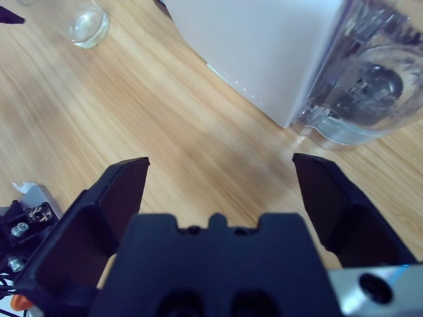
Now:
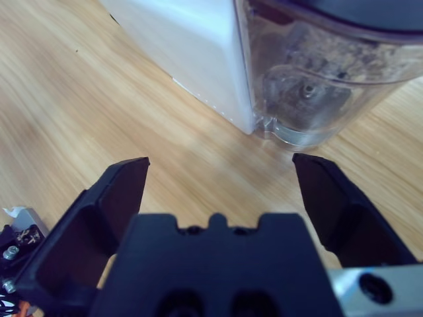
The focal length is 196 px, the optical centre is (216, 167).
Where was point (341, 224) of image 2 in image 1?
on the gripper
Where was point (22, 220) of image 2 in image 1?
[32, 197]
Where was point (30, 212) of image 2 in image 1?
[42, 189]
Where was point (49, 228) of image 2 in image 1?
[61, 208]
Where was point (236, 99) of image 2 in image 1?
[296, 85]
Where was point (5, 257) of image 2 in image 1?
[13, 233]
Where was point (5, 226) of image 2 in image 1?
[13, 201]
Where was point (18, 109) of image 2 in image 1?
[37, 83]
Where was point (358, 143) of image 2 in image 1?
[396, 147]
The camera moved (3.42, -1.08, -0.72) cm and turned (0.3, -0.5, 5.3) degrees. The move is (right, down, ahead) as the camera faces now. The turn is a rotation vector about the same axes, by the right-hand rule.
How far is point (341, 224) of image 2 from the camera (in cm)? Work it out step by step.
In image 1: it moves with the camera, so can't triangulate
Depth by eye ~ 7.9 cm
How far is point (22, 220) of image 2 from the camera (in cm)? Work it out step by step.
In image 1: (32, 197)
Lens distortion: too large to triangulate
Depth by eye ~ 27.1 cm
